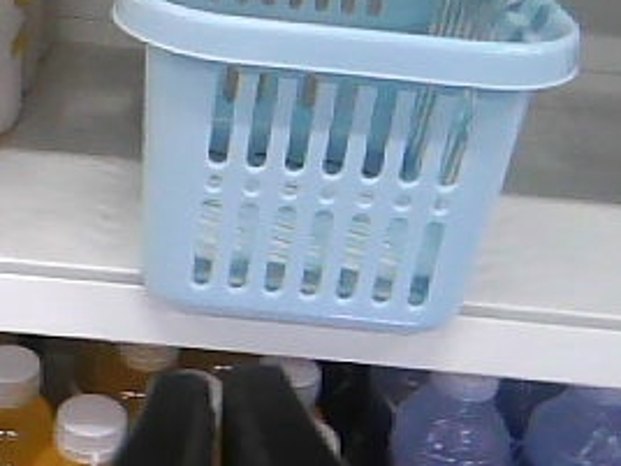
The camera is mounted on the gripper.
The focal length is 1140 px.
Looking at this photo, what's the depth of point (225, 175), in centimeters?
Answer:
roughly 48.8 centimeters
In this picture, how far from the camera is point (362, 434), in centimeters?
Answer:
roughly 78.9 centimeters
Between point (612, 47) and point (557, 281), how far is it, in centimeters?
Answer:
roughly 32.9 centimeters
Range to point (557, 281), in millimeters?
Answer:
roughly 621 millimeters
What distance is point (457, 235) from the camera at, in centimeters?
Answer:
roughly 51.6 centimeters
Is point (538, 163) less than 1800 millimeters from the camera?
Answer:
yes
